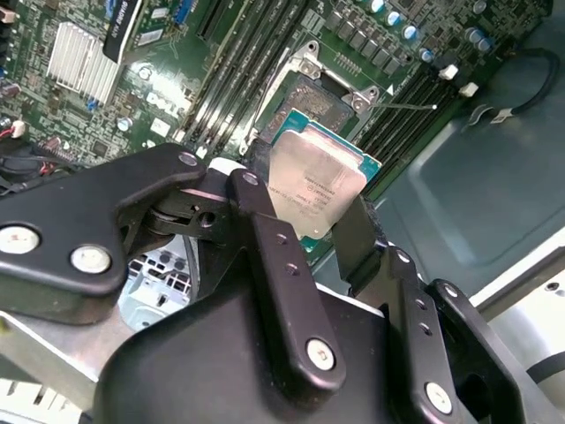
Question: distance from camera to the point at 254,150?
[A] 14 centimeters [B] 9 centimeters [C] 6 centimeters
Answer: A

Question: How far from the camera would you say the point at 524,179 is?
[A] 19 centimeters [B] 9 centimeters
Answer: A

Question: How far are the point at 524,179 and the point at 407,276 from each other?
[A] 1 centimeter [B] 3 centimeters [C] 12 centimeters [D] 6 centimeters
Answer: C

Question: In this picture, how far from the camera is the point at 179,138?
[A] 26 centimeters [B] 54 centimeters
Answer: A

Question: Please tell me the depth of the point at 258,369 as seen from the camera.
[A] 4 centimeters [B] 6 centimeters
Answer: B

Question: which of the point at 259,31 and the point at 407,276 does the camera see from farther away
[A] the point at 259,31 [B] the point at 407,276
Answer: A

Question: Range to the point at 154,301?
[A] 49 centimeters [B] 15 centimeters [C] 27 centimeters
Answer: C

